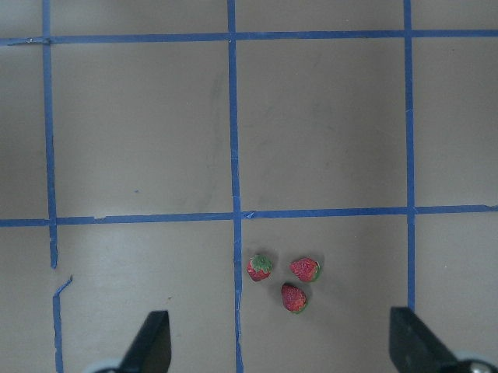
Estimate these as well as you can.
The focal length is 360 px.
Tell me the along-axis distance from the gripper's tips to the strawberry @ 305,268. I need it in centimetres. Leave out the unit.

29.8

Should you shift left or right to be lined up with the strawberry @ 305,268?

right

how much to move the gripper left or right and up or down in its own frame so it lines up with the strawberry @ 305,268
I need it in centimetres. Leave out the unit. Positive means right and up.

5.6, -7.8

